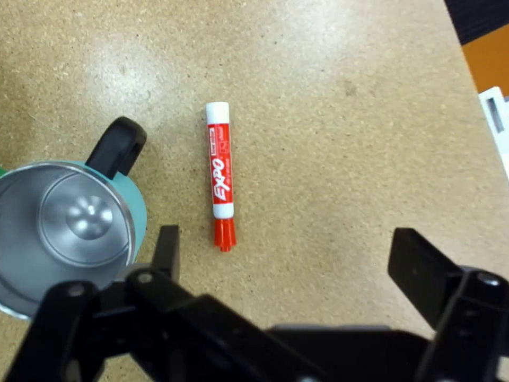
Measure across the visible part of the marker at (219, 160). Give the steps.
True span ≈ 12.1 cm
Endpoints: (216, 101), (226, 251)
Span in pixels = √((226 - 216)² + (251 - 101)²) = 150 px
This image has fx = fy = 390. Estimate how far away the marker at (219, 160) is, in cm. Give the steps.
Distance from the camera = focal length × true span / span in pixels = 390 × 12.1 / 150 = 31.5 cm
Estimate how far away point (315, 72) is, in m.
0.329
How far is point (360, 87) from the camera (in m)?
0.334
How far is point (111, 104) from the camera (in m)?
0.314
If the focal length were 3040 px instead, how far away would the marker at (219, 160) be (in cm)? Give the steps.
Distance from the camera = focal length × true span / span in pixels = 3040 × 12.1 / 150 = 245.2 cm
